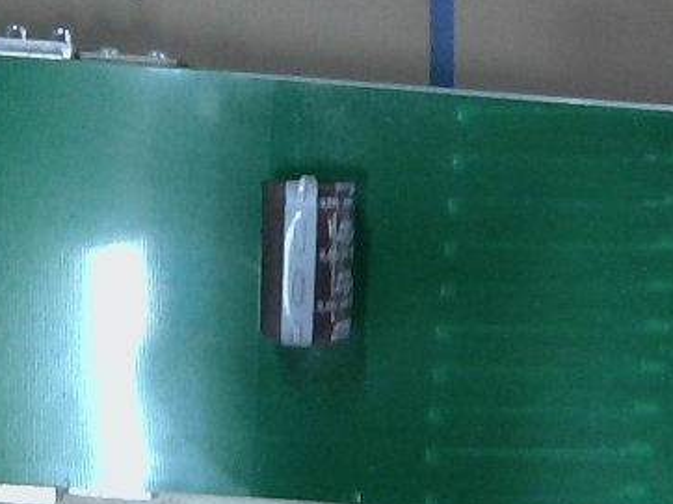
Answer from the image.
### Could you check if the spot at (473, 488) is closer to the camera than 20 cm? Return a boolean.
false

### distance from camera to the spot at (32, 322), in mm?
The camera is 297 mm from the spot at (32, 322).

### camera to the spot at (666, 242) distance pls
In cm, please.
Roughly 29.5 cm from the viewpoint.

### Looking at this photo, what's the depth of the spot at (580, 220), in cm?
29.4 cm, roughly.

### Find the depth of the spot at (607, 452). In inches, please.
11.9 in.

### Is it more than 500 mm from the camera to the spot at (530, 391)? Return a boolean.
false

